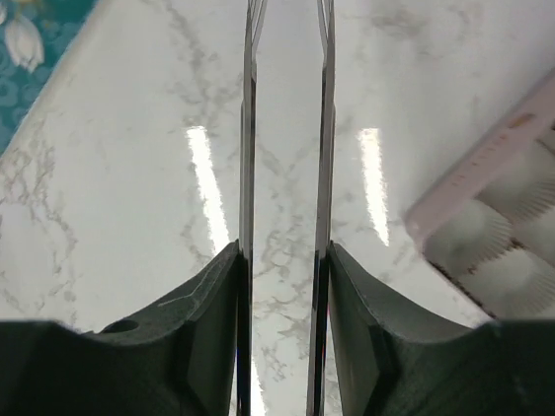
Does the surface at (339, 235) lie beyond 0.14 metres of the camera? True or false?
true
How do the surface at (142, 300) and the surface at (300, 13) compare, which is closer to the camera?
surface at (300, 13)
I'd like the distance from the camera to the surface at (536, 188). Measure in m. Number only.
0.280
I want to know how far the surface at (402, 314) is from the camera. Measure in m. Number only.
0.080
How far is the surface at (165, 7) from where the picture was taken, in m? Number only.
0.302
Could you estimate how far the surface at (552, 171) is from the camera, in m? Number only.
0.273
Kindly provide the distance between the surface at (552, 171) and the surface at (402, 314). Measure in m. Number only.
0.265
